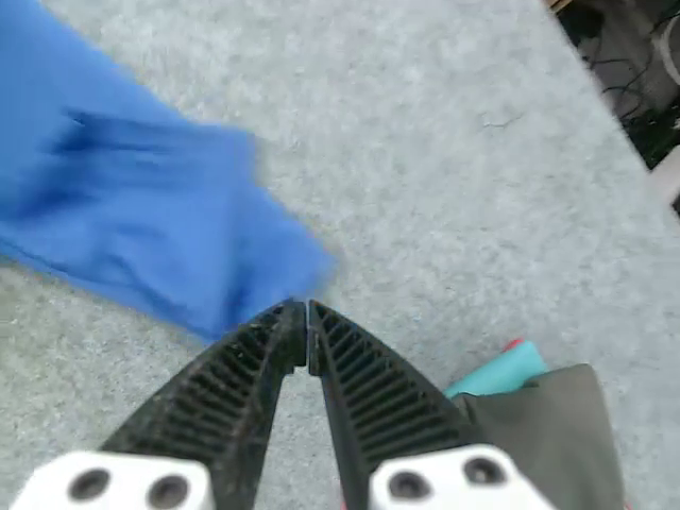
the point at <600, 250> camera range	349 mm
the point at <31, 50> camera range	263 mm
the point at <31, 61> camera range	263 mm
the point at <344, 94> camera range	306 mm
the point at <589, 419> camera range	267 mm
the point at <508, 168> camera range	333 mm
